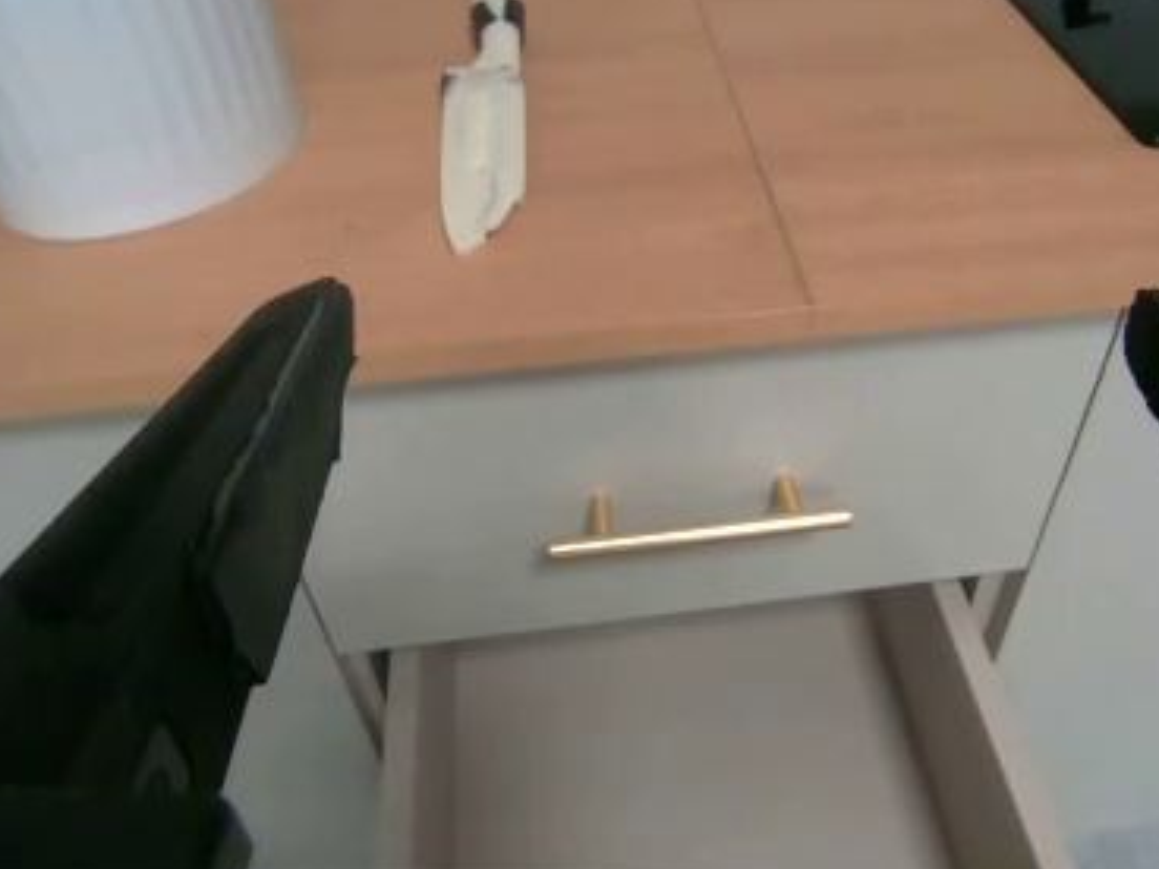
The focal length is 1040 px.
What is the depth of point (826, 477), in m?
0.435
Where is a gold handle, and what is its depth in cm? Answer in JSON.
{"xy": [792, 517], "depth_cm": 42.5}
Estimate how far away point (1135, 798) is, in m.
0.725
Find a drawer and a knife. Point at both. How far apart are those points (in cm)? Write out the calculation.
Drawer: pixel (757, 747), depth ≈ 58.4 cm
Knife: pixel (477, 89), depth ≈ 45.4 cm
Difference across the image ≈ 36.5 cm
Depth difference = 58.4 - 45.4 = 13.0 cm
Total distance = √(difference across the image² + depth difference²) = √(36.5² + 13.0²) = 38.7 cm
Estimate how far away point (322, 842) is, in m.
0.624
